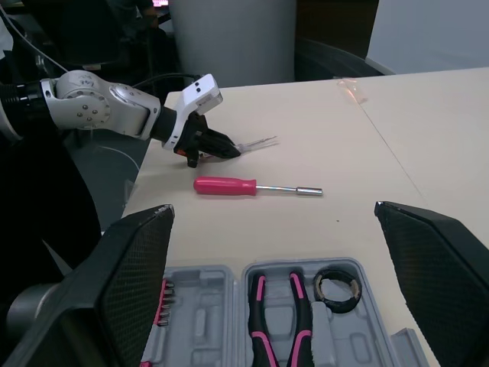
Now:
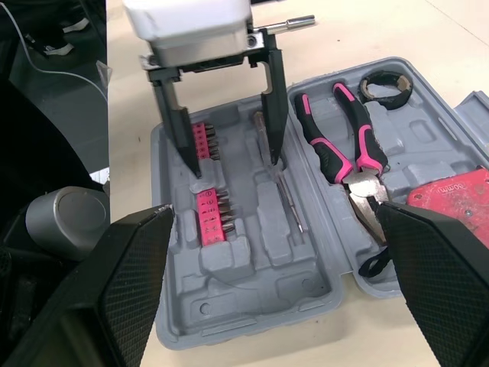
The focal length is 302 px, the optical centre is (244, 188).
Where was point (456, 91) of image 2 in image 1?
hidden
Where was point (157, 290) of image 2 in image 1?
on the gripper
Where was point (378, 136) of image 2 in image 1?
[313, 347]
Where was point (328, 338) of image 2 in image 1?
out of view
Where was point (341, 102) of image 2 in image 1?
[293, 292]
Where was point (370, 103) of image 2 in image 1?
[318, 304]
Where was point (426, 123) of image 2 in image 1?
[366, 339]
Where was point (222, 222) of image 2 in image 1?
out of view
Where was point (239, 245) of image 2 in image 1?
out of view
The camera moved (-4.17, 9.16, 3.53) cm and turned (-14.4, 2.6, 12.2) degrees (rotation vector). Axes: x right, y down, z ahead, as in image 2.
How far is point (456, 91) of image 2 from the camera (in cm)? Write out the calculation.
In image 1: hidden, so can't triangulate
Depth by eye ≈ 28.2 cm
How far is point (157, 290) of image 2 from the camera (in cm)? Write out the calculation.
In image 1: it moves with the camera, so can't triangulate
Depth by eye ≈ 8.4 cm
